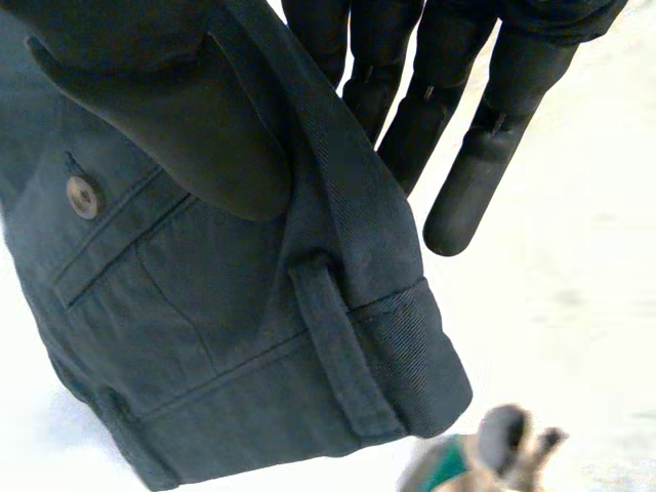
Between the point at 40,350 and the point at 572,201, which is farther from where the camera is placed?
the point at 572,201

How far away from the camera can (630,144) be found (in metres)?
0.545

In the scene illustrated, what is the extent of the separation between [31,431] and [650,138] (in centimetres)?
71.9

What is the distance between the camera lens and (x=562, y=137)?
1.943 ft

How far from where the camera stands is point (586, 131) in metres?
0.573

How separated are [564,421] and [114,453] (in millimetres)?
661

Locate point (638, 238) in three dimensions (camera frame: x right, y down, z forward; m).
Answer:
(0.434, -0.006, 0.553)

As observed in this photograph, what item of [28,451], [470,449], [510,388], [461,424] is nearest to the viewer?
[28,451]

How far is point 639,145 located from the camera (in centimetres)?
54.0

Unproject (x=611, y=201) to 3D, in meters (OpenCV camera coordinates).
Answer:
(0.406, -0.058, 0.566)

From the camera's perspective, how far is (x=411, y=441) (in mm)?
458

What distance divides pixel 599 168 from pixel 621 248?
118 mm

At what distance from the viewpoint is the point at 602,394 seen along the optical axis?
1.979 feet

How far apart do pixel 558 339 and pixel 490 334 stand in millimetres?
103

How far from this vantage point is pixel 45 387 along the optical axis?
24.8cm

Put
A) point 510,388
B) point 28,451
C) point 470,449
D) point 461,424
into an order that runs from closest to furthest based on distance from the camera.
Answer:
point 28,451 < point 470,449 < point 461,424 < point 510,388

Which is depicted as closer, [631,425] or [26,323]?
[26,323]

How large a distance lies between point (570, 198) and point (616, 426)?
1.143 feet

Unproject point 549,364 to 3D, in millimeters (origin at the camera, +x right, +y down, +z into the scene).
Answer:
(360, 195, 641)

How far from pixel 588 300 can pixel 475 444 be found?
353 millimetres

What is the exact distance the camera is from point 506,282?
66.5cm

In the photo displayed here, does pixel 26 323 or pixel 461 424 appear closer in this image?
pixel 26 323

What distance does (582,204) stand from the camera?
23.14 inches
